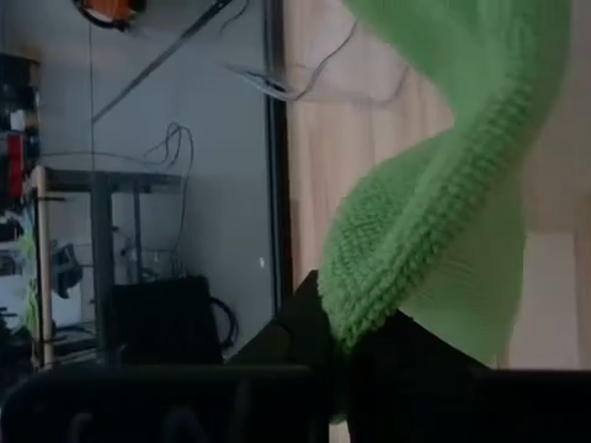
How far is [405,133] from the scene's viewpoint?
0.355m

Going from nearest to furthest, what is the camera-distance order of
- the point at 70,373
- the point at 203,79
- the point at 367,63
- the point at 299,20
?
the point at 70,373, the point at 367,63, the point at 299,20, the point at 203,79

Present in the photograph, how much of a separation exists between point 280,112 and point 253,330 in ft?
5.913

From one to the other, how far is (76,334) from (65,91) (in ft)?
8.405

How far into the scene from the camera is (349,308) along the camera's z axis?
0.266 ft

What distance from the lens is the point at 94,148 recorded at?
156.48 inches

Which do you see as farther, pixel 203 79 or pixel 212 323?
pixel 203 79

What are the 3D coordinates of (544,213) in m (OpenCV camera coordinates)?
(0.171, -0.005, 0.270)

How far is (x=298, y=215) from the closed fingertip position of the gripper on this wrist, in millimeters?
364

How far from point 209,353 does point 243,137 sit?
3.934 feet

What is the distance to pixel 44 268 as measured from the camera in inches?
88.94

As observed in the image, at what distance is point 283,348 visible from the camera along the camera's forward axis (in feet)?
0.210

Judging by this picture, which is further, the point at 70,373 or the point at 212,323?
the point at 212,323

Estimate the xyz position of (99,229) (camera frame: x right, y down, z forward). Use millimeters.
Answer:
(-1268, 52, 2577)

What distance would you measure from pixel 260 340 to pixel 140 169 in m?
3.568

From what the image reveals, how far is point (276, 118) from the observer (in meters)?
0.484

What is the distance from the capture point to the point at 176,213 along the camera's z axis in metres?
2.846

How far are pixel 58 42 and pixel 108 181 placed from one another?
223.7 centimetres

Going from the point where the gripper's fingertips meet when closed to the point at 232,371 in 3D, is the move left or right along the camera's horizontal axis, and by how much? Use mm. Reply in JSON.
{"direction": "left", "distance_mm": 17}

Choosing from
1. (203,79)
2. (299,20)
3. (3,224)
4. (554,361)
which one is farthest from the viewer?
(3,224)

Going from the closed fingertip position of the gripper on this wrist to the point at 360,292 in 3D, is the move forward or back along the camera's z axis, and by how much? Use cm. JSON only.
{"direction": "back", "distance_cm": 2.8}

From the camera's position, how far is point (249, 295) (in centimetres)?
216.7

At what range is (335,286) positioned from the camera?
0.278 ft

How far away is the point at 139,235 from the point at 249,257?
1.399 meters

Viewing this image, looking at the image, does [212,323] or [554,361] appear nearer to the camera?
[554,361]

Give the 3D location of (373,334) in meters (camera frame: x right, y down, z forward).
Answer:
(0.014, 0.020, 0.071)

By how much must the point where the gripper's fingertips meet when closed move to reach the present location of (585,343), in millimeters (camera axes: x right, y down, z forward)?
(177, 60, 145)
